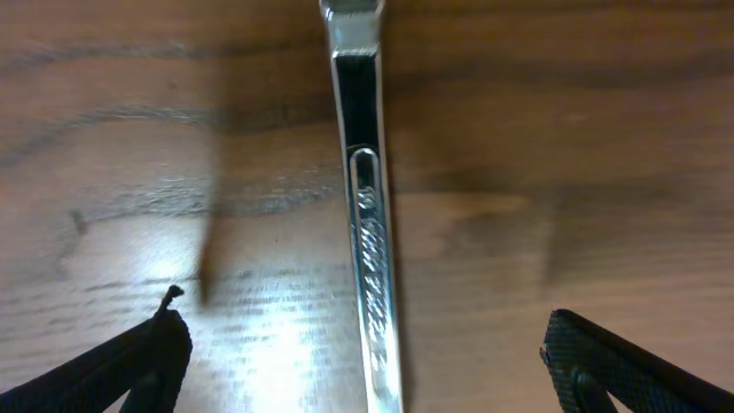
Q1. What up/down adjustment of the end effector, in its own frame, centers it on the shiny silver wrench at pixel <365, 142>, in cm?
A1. up: 4.8

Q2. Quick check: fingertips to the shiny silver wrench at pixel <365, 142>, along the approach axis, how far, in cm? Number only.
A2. 1.3

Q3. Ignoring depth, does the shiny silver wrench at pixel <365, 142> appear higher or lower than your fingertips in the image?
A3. higher

